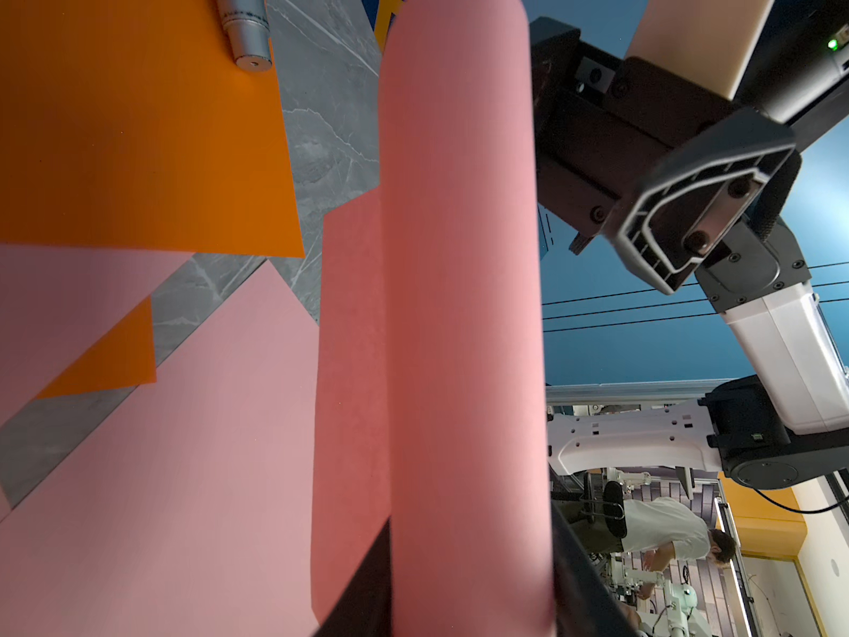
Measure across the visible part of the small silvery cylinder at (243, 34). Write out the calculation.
Real span ≈ 2.8 cm
Endpoints: (228, 37), (268, 30)
Apparent span = √((268 - 228)² + (37 - 30)²) = 41 px
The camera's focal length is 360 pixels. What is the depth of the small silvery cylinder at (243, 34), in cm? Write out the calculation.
Depth = focal length · real span / apparent span = 360 · 2.8 / 41 = 24.6 cm
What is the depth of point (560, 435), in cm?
48.3
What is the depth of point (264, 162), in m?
0.288
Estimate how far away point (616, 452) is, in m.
0.445
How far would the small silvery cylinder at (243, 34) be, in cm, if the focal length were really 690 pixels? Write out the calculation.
Depth = focal length · real span / apparent span = 690 · 2.8 / 41 = 47.1 cm
